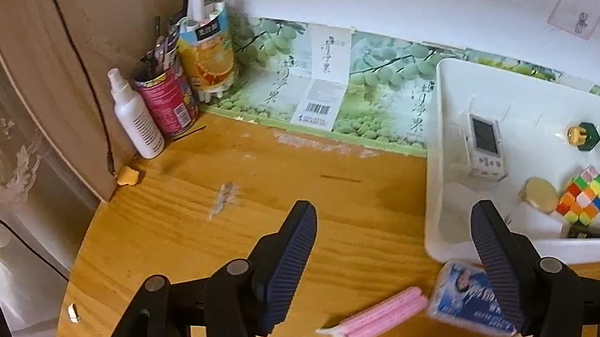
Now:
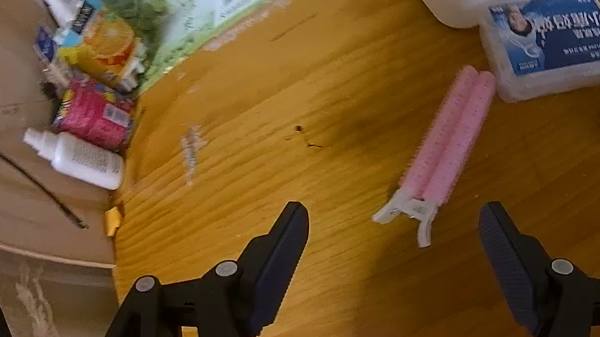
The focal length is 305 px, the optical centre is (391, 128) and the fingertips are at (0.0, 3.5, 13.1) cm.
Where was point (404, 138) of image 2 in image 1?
[356, 299]
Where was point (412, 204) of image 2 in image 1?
out of view
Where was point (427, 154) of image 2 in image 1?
[363, 319]
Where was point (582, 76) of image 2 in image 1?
[477, 329]
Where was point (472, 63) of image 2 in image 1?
[423, 285]
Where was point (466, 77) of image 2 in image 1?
[412, 293]
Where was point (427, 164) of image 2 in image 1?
[360, 323]
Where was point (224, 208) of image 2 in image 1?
[225, 254]
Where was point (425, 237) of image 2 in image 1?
out of view
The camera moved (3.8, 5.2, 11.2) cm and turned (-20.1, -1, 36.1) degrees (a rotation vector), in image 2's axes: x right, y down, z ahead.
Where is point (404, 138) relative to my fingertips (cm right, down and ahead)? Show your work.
In image 1: (356, 299)
Lens distortion: too large to triangulate
Estimated depth ≈ 19.1 cm
Right of the camera = (x − centre x) × depth / focal length = (404 − 391) × 19.1 / 305 = 0.8 cm
Down from the camera = (y − centre y) × depth / focal length = (138 − 128) × 19.1 / 305 = 0.6 cm
From the fingertips = (right, down, depth) − fingertips = (0.8, 0.6, 19.1) − (0.0, 3.5, 13.1) = (0.8, -2.9, 6.0) cm
Between the fingers? no
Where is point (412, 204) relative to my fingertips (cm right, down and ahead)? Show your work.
In image 1: out of view, so can't triangulate
Estimated depth ≈ 15.4 cm
Right of the camera = (x − centre x) × depth / focal length = (412 − 391) × 15.4 / 305 = 1.1 cm
Down from the camera = (y − centre y) × depth / focal length = (204 − 128) × 15.4 / 305 = 3.8 cm
From the fingertips = (right, down, depth) − fingertips = (1.1, 3.8, 15.4) − (0.0, 3.5, 13.1) = (1.1, 0.3, 2.3) cm
Between the fingers? no
